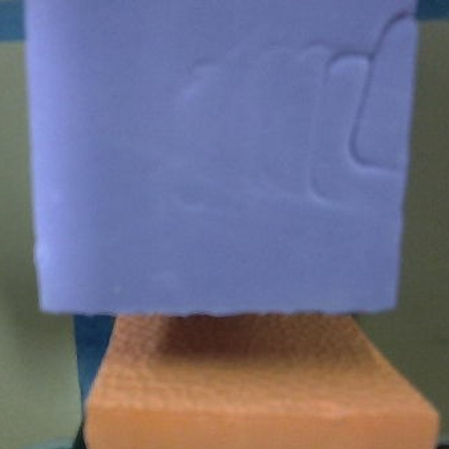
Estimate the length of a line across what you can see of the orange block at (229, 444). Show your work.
True size ≈ 5.8 cm
Endpoints: (87, 444), (436, 444)
Size in pixels = 436 - 87 = 349 px
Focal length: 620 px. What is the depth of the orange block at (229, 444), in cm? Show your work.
Distance from the camera = focal length · true size / size in pixels = 620 · 5.8 / 349 = 10.3 cm
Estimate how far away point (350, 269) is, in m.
0.100
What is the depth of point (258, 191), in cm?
9.8
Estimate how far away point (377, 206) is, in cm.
9.8
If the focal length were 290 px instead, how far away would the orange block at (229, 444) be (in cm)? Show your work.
Distance from the camera = focal length · true size / size in pixels = 290 · 5.8 / 349 = 4.8 cm
